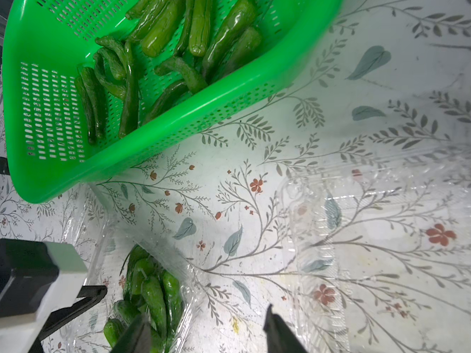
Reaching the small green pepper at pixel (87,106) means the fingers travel 7.0in left, 1.5in up and 11.5in forward.
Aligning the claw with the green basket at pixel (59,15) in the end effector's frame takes 8.4in left and 5.7in up.
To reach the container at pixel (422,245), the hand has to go right.
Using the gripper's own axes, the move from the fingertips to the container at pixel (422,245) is 6.1in right, 0.9in down and 3.1in forward.
